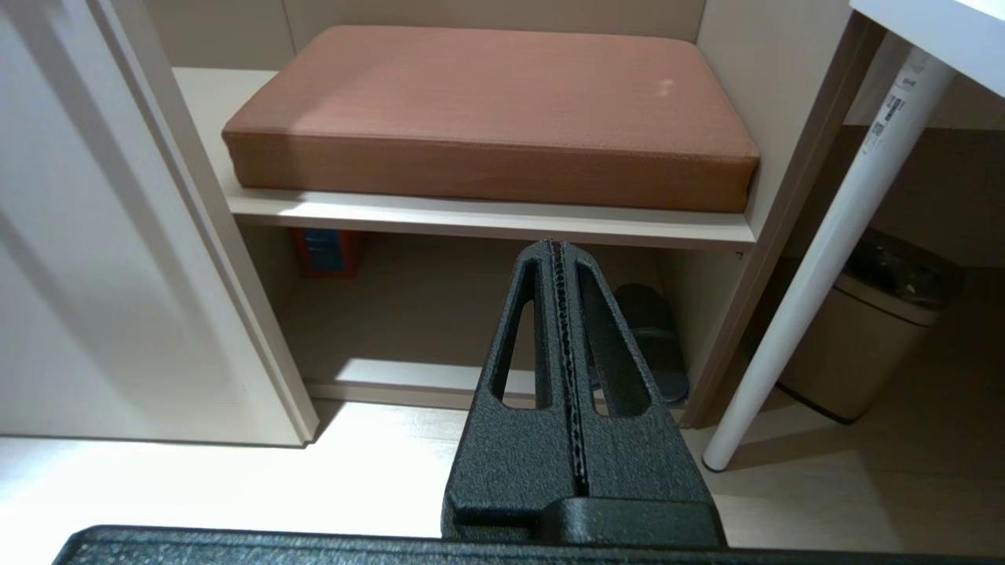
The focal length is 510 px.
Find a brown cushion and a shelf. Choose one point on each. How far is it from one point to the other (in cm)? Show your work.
Brown cushion: pixel (487, 110), depth ≈ 67.2 cm
Shelf: pixel (487, 224), depth ≈ 64.5 cm
Difference across the image ≈ 15.5 cm
Depth difference = 67.2 - 64.5 = 2.7 cm
Total distance = sqrt(difference across the image^2 + depth difference^2) = sqrt(15.5^2 + 2.7^2) = 15.7 cm
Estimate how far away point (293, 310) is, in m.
1.009
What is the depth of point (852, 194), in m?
0.484
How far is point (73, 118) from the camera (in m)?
0.480
